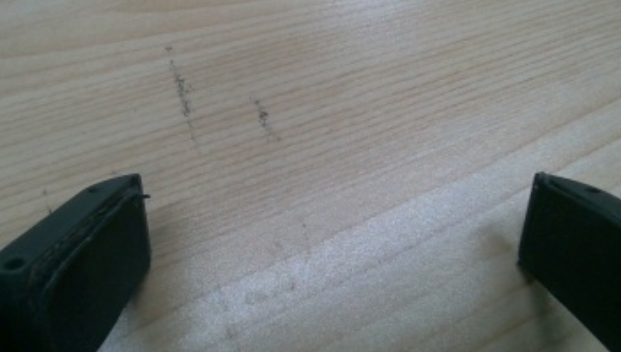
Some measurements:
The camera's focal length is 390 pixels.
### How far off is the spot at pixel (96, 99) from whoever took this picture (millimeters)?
115mm

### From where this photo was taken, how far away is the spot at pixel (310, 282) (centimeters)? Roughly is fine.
9cm

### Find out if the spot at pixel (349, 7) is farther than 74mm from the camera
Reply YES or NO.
YES

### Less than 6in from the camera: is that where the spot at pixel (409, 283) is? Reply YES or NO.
YES

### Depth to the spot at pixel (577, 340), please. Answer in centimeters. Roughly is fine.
9cm

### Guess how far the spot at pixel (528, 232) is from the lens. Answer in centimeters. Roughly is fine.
9cm

